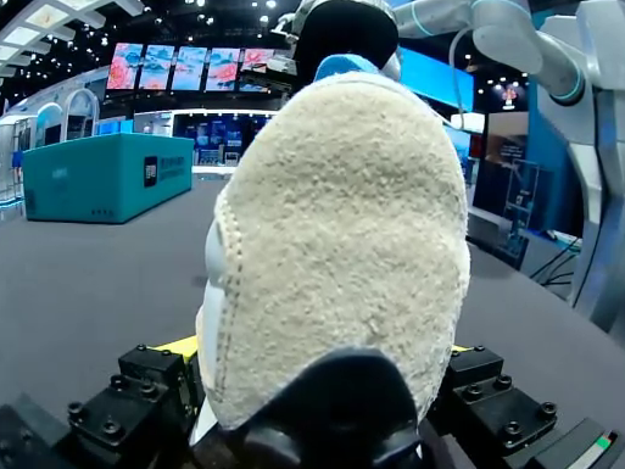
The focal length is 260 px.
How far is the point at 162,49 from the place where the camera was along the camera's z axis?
3.91 meters

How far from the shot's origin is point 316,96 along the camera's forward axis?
53mm

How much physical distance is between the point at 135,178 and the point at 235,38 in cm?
577.4

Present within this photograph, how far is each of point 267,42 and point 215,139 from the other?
241.8 cm

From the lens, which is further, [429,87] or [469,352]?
[429,87]

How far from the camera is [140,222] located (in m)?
0.34

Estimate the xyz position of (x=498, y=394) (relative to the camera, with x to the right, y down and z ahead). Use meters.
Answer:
(0.054, 0.046, 0.049)

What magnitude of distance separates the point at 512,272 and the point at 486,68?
4.89 meters

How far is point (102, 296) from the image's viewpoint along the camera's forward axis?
0.15m

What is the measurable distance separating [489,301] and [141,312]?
309 mm

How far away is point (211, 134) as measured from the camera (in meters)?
4.82

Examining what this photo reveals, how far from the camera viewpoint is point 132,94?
4155 millimetres

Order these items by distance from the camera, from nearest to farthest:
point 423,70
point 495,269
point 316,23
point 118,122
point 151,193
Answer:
point 316,23 < point 495,269 < point 151,193 < point 423,70 < point 118,122

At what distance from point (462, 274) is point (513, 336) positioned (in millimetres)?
181

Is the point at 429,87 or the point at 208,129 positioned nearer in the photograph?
the point at 429,87

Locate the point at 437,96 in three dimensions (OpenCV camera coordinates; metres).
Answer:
(1.254, -1.416, 2.127)

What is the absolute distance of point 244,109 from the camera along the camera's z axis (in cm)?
481.7

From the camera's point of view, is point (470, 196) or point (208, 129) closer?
point (470, 196)

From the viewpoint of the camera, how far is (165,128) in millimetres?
4581

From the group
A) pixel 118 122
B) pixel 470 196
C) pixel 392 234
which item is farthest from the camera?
pixel 118 122

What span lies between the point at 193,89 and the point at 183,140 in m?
5.30

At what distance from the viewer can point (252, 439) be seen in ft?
0.14

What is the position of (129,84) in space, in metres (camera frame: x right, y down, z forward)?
(-4.227, -3.479, 4.051)
